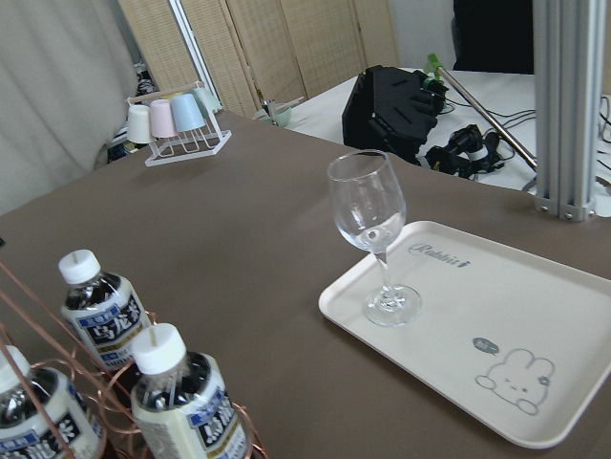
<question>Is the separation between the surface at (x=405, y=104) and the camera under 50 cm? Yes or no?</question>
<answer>no</answer>
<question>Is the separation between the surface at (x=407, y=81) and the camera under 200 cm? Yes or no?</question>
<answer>yes</answer>
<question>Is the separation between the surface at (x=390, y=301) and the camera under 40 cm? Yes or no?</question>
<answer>no</answer>
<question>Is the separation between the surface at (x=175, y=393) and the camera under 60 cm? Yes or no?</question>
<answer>yes</answer>
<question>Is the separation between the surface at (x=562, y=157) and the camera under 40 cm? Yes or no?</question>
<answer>no</answer>
